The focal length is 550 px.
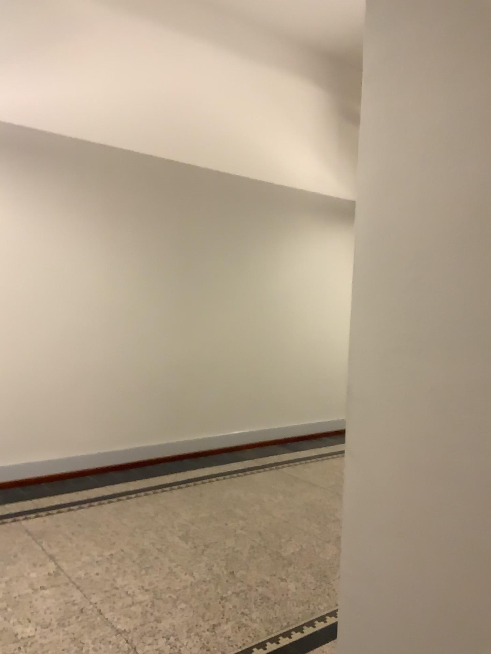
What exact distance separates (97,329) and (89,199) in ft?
3.84

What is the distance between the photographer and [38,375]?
469cm

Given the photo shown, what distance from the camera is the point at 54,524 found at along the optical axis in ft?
12.3

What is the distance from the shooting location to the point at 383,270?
71.6 inches

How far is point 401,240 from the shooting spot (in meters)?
1.77

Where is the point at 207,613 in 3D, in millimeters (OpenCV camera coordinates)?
(-189, 1486, 2783)

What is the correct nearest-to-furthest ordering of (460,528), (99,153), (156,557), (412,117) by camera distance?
(460,528) → (412,117) → (156,557) → (99,153)

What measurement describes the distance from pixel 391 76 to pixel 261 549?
9.37ft

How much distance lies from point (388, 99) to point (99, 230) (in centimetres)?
364

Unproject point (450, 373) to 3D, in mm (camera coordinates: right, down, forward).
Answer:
(603, 156, 1613)

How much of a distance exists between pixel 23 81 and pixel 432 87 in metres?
3.89

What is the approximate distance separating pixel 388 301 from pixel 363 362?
0.24m

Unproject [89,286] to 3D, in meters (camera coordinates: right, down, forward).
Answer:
(-1.39, -0.30, 4.92)

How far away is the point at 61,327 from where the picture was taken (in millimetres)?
4785

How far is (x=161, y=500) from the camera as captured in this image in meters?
4.28

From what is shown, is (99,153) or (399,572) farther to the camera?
(99,153)

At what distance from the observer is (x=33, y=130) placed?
4574 millimetres

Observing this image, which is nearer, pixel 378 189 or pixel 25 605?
pixel 378 189

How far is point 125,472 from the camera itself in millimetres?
4930

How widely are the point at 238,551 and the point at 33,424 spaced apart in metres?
2.21

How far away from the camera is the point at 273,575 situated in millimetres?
3193

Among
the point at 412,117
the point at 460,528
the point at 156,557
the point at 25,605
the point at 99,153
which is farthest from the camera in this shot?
the point at 99,153

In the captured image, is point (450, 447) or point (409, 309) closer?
point (450, 447)
